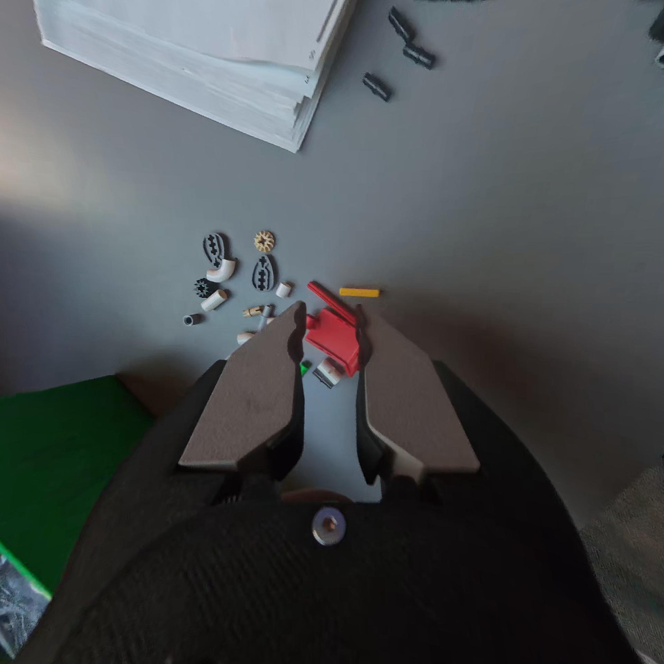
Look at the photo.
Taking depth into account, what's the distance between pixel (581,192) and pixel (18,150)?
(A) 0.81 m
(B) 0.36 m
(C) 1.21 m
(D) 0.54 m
(B)

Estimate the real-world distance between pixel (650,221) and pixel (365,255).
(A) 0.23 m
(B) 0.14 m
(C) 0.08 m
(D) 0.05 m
(B)

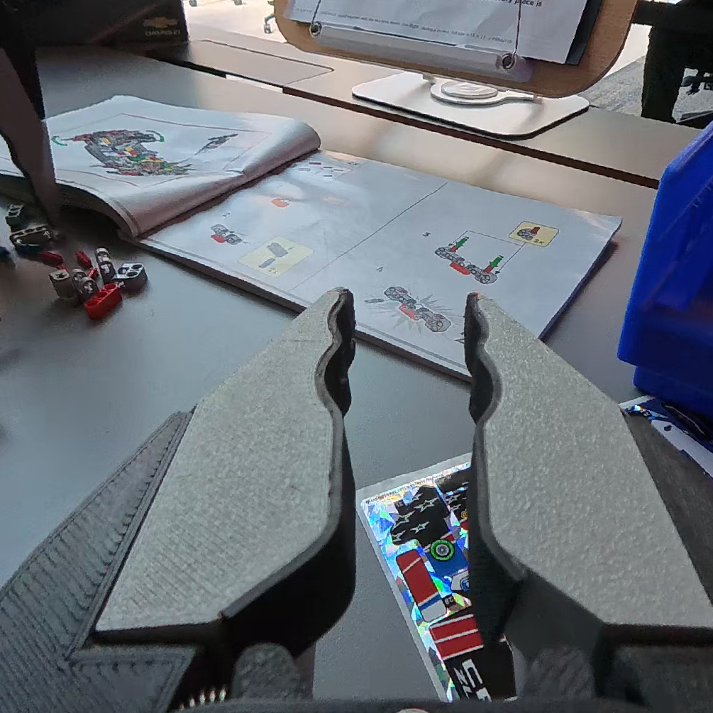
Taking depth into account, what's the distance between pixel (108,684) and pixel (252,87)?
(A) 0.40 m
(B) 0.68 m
(B)

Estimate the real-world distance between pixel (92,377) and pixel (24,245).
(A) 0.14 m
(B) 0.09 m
(A)

